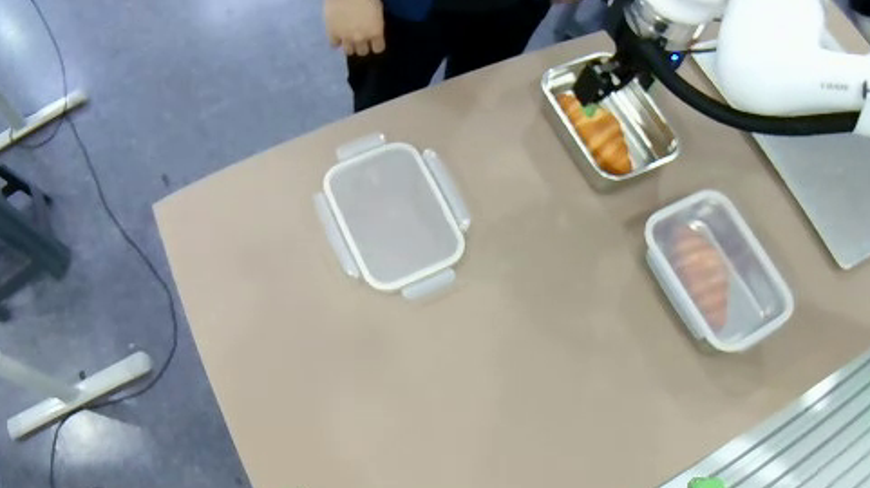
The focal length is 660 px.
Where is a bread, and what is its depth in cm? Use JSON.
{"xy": [702, 270], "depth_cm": 80.5}
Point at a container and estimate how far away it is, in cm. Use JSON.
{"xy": [706, 225], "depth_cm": 82.1}
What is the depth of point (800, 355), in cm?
79.2
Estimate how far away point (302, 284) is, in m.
0.758
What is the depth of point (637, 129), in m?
0.865
